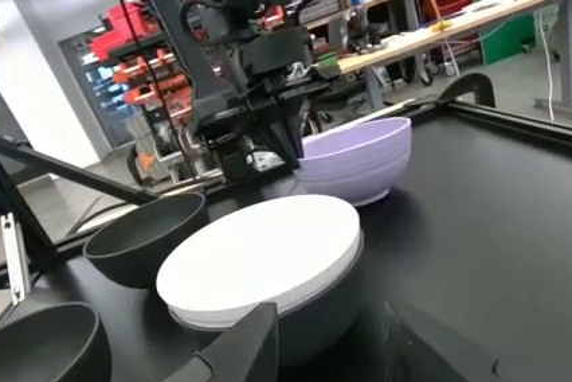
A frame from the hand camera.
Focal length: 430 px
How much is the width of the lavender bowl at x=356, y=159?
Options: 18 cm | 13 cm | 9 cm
13 cm
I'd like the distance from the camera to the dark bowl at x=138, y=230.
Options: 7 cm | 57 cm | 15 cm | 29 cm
57 cm
